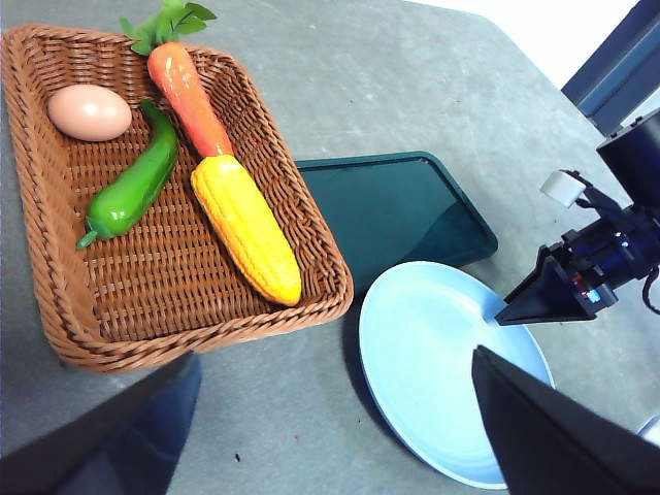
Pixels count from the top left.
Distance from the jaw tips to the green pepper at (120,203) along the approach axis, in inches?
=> Looks like 8.4 in.
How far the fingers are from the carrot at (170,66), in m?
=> My estimate: 0.353 m.
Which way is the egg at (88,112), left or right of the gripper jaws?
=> Left, no doubt.
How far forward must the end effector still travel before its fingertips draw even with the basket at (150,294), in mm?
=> Roughly 194 mm ahead of the tips.
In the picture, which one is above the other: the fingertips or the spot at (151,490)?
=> In the picture, the fingertips are above the spot at (151,490).
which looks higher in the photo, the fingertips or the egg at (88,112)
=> The egg at (88,112) is higher in the photo.
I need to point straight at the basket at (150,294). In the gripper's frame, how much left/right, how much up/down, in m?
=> It's 0.133 m left and 0.076 m down.
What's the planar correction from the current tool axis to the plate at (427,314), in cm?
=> The gripper should go 8.4 cm right and 14.4 cm down.
